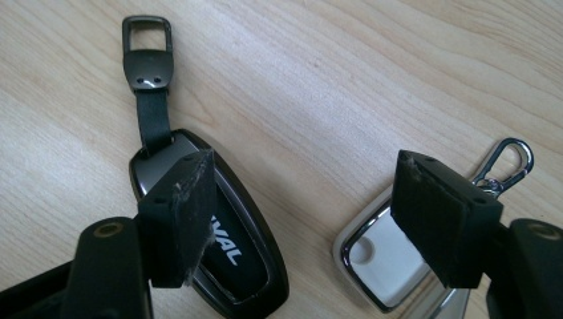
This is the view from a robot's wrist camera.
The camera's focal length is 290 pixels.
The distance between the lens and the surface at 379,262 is 13 centimeters.
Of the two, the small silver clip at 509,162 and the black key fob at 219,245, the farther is the small silver clip.
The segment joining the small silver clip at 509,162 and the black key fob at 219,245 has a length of 16 centimeters.
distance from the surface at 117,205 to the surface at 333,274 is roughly 11 centimeters
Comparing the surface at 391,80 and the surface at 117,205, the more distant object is the surface at 391,80.
